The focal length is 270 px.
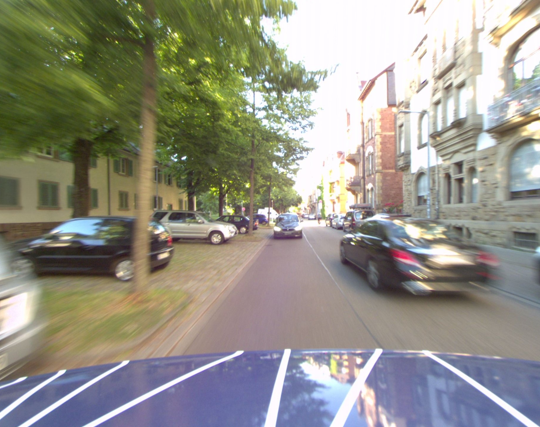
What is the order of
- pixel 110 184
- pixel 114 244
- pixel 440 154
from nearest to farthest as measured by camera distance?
pixel 114 244
pixel 440 154
pixel 110 184

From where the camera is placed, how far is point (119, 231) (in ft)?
23.2

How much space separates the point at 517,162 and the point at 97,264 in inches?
530

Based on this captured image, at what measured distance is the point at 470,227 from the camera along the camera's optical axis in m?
11.5

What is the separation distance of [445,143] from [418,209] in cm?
541

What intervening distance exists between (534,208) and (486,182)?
2.44 m

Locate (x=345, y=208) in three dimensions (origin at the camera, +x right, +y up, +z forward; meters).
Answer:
(15.02, 1.00, 52.64)

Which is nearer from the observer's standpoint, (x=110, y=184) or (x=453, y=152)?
(x=453, y=152)

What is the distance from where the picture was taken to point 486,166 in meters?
10.6

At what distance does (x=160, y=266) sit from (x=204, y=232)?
6548mm

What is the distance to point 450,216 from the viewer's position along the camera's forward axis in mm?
13018

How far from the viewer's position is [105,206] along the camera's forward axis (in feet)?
66.9

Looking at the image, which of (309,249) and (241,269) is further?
(309,249)

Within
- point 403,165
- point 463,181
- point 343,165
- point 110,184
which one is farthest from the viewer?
point 343,165

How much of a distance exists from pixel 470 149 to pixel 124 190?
922 inches

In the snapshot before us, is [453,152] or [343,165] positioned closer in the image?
[453,152]

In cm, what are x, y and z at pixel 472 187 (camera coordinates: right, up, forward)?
(928, 116, 1171)

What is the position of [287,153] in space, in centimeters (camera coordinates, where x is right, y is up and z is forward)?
(97, 322, 1446)

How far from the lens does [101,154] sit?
14741mm

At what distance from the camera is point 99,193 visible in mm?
19851

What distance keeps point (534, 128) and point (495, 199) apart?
2864 mm

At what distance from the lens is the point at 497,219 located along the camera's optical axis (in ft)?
32.7

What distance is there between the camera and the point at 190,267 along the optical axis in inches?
336
